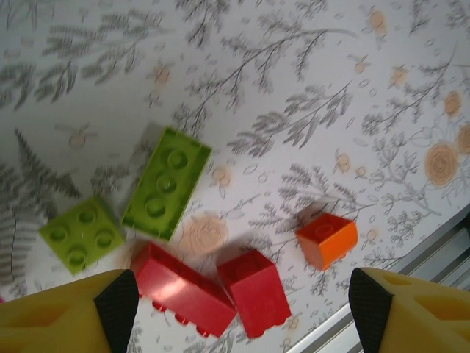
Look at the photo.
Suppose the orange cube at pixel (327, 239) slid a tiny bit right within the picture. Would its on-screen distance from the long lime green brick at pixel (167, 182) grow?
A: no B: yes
B

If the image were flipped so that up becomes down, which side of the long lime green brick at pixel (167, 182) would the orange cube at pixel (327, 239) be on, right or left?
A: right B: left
A

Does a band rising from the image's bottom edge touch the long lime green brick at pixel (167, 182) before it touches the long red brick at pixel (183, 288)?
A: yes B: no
B

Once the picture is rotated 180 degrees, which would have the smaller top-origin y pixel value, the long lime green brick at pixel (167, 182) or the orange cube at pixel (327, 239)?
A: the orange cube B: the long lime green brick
A

